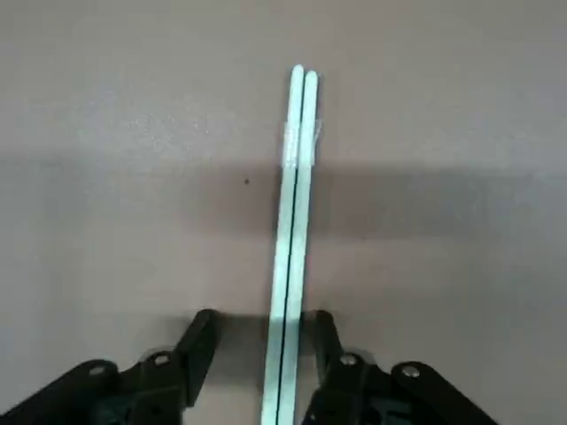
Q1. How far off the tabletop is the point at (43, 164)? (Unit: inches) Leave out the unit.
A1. 0.0

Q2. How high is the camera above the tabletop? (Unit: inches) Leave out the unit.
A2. 5.7

